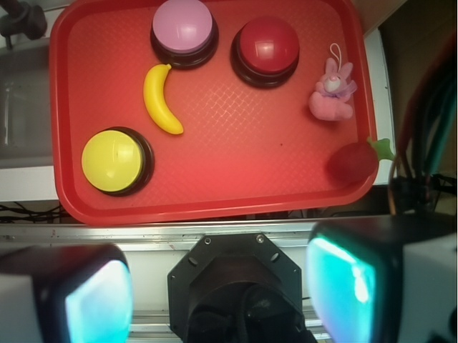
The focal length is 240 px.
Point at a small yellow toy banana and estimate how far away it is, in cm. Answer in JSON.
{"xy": [162, 98], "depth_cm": 28.6}
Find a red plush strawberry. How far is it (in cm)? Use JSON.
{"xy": [354, 163], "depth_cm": 27.4}
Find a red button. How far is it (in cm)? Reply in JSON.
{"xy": [266, 48], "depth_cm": 26.7}
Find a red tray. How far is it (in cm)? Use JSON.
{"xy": [236, 179], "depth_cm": 30.1}
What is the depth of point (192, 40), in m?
0.268
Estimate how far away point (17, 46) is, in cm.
29.9
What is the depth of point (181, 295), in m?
0.270
